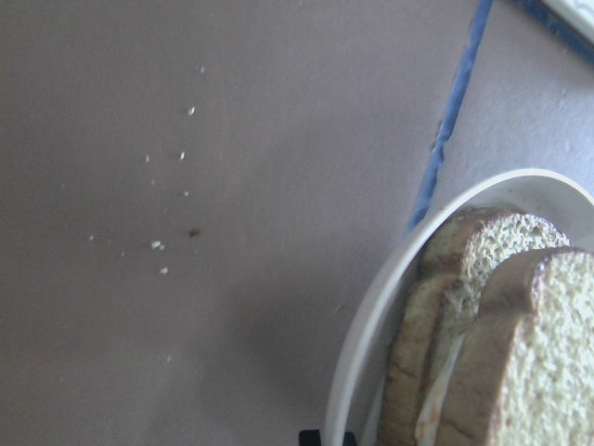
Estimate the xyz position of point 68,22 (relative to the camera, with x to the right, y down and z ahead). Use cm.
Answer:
(-8.9, -7.8, 16.6)

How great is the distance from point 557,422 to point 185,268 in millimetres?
150

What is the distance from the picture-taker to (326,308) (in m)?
0.211

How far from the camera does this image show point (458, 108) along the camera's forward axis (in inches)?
9.61

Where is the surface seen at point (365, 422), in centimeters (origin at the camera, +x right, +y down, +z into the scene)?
(2.5, 7.4, 16.1)

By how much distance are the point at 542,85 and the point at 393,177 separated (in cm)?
12.8

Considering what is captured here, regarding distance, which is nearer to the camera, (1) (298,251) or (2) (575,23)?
(1) (298,251)

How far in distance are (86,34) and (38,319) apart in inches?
4.41

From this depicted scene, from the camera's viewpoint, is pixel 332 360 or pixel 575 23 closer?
pixel 332 360

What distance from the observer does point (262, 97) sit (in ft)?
0.650

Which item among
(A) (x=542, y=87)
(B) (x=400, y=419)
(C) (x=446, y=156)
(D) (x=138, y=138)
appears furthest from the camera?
(A) (x=542, y=87)

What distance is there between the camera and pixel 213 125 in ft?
0.622

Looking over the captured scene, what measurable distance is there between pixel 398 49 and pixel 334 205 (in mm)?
90

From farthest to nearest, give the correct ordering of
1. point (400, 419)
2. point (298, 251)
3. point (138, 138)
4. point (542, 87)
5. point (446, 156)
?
point (542, 87)
point (446, 156)
point (298, 251)
point (138, 138)
point (400, 419)

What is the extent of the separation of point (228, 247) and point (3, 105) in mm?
101

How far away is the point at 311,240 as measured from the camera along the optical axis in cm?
20.9

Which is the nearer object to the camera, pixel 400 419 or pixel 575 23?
pixel 400 419

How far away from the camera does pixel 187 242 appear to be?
0.186 m

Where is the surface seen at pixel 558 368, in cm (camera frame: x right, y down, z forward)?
(8.8, 4.8, 14.5)

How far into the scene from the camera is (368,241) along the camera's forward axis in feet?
0.726

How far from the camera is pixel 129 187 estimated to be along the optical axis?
177 mm

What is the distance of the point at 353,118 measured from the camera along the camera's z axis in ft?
0.713

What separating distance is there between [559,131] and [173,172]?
24.4cm
